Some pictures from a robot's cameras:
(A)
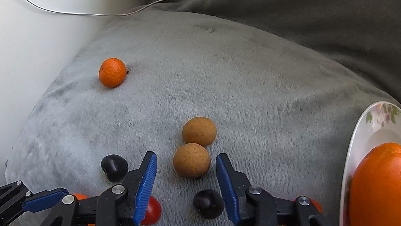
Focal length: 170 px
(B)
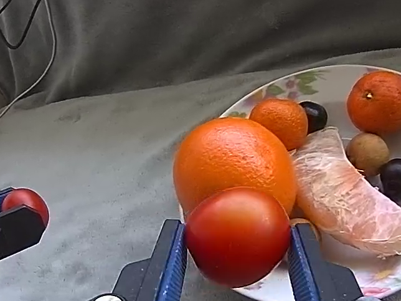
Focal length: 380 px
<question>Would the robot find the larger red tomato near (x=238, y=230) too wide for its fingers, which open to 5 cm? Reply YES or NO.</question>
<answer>NO</answer>
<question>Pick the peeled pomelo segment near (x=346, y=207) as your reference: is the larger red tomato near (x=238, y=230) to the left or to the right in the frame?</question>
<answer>Left</answer>
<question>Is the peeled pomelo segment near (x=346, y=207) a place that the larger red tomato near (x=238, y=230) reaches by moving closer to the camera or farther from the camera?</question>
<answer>Farther</answer>
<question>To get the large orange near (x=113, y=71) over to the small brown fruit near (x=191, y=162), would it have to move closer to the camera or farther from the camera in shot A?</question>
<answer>Closer</answer>
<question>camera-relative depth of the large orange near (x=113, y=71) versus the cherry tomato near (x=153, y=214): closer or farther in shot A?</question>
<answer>Farther</answer>
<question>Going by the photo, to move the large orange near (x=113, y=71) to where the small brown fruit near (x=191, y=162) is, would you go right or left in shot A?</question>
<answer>Right</answer>
